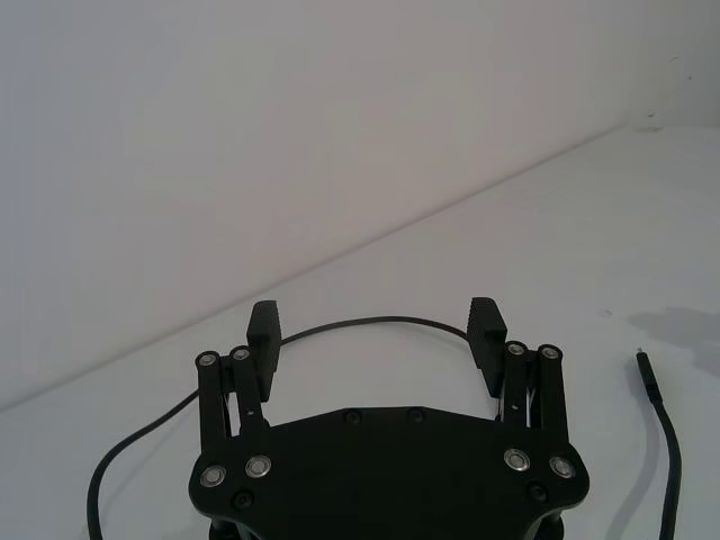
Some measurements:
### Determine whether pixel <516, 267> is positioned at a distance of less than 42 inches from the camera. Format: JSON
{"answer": true}

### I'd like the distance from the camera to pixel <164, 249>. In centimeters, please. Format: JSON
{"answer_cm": 41.4}

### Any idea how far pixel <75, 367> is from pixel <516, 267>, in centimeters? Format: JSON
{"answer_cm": 42.9}

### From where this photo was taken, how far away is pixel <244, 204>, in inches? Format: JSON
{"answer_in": 17.3}

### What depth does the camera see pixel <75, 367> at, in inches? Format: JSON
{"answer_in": 16.1}

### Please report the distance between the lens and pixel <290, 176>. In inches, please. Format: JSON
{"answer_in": 17.8}

